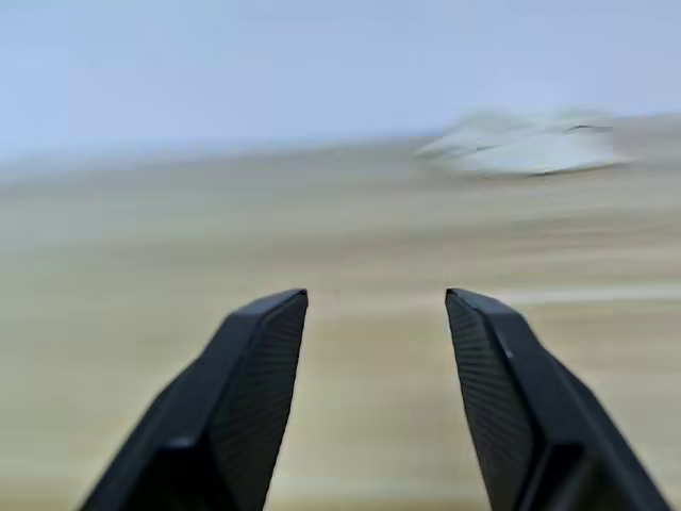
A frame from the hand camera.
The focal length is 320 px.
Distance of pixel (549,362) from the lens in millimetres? About 63 millimeters
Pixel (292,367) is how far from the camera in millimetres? About 86 millimeters
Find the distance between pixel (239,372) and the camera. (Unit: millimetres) About 60 millimeters
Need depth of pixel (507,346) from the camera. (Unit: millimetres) About 64 millimeters
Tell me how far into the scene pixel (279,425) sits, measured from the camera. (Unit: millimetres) About 74 millimeters
